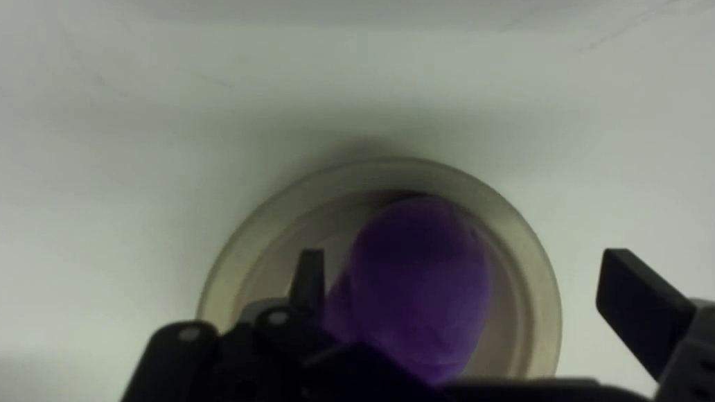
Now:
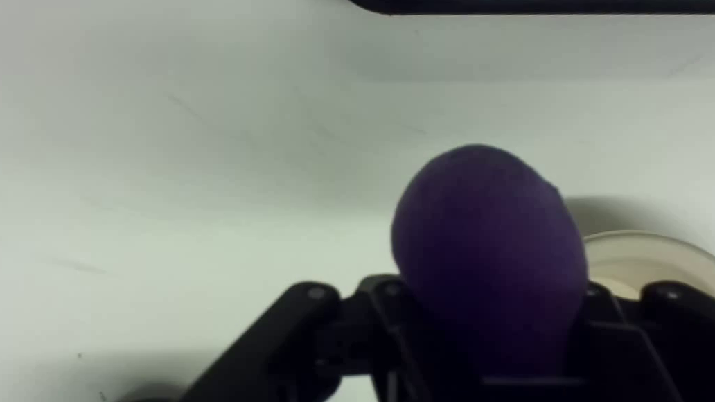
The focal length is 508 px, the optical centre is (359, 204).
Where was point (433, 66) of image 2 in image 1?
[231, 0]
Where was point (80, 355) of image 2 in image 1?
out of view
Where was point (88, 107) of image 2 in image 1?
out of view
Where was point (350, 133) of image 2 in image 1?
[130, 80]
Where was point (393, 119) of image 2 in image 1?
[184, 64]
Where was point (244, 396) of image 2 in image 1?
on the gripper
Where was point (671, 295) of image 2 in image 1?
on the gripper
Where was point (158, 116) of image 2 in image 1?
out of view
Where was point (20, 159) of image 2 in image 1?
out of view
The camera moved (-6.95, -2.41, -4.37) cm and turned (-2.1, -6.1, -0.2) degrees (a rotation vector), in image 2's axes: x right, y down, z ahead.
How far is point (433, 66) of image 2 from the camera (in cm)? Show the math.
In image 1: (231, 0)
Lens distortion: small
With the camera's turn undone = (231, 0) rotated by (2.1, 6.1, 0.2) degrees = (286, -18)
Disparity in x = 286 - 433 = -147 px
Pixels from centre = 286 - 359 = -73 px
Depth = (focal length · move right - pixels from centre · move ahead) / disparity = (508 · (-6.95) - (-73) · (-4.37)) / (-147) = (-3530.6 - 319.01) / (-147) = -3849.61 / (-147) = 26.2 cm
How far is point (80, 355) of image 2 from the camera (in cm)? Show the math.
In image 1: out of view, so can't triangulate
Estimated depth ≈ 29.3 cm
